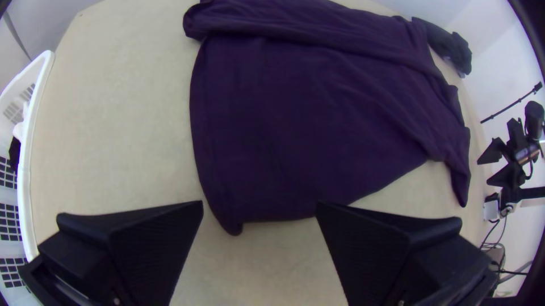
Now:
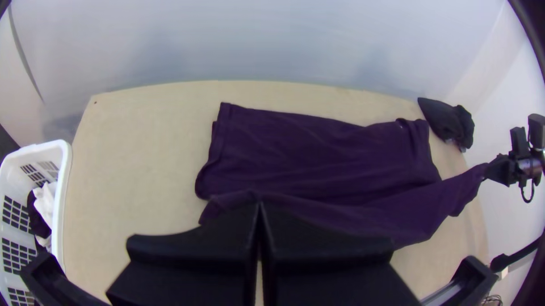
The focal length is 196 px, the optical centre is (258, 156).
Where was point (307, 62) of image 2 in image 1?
out of view
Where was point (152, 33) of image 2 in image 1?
out of view
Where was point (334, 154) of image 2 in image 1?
[331, 19]
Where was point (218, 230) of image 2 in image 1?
on the gripper
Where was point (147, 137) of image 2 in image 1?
[133, 16]
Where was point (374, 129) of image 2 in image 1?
[369, 15]
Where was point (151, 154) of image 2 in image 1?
[136, 25]
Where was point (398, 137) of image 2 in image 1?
[395, 27]
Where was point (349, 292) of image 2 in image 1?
on the gripper
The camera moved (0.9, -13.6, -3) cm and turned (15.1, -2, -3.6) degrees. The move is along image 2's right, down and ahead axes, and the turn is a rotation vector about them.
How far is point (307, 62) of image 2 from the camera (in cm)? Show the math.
In image 1: out of view, so can't triangulate
Depth ≈ 49.8 cm
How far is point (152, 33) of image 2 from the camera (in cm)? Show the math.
In image 1: out of view, so can't triangulate
Depth ≈ 33.9 cm
